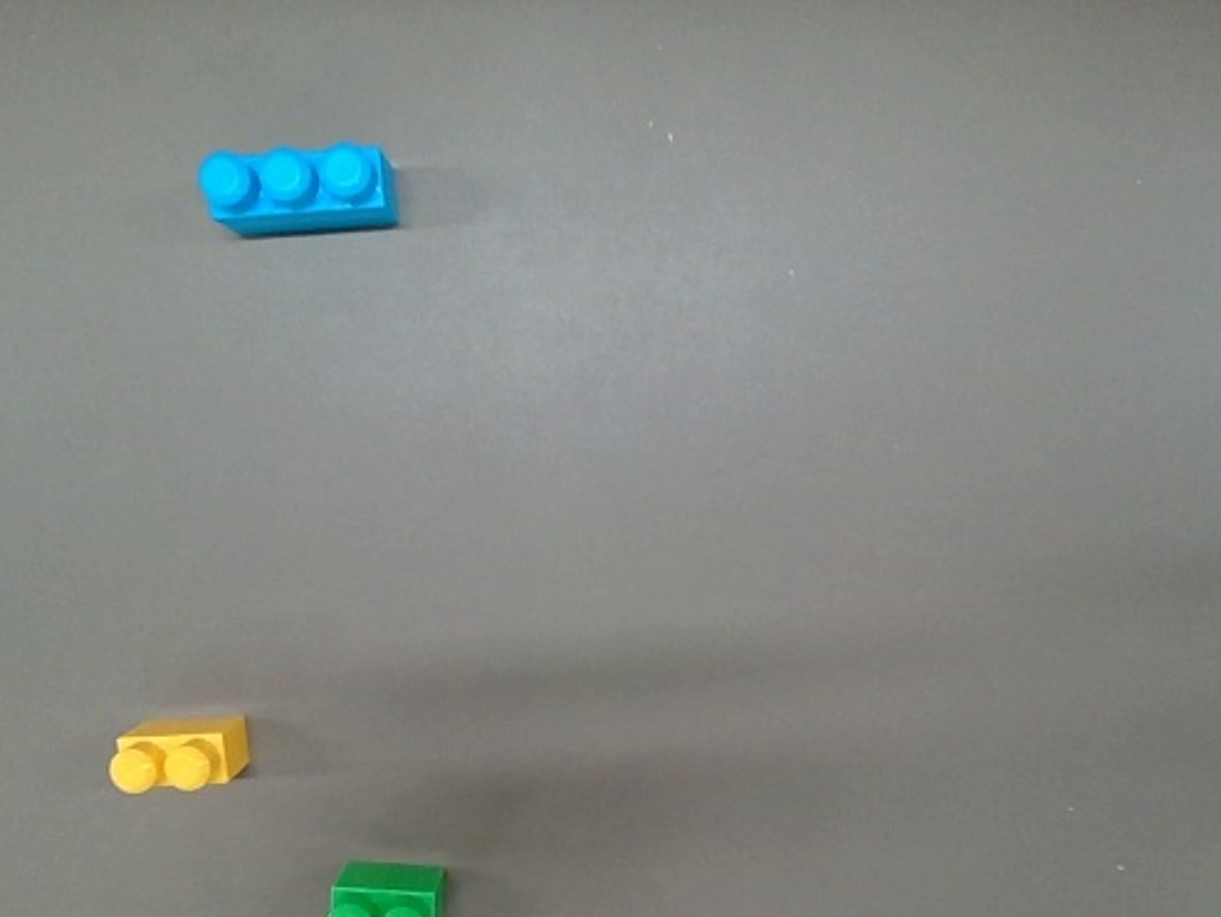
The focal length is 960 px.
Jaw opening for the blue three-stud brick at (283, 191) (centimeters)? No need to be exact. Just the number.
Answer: 4
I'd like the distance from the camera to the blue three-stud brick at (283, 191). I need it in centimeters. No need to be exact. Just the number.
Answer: 50
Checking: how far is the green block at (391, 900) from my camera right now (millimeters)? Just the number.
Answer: 572
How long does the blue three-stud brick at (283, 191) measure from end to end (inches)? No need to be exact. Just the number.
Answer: 4
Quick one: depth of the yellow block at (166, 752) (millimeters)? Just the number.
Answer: 557
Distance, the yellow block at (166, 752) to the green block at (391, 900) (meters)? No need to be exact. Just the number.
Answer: 0.16
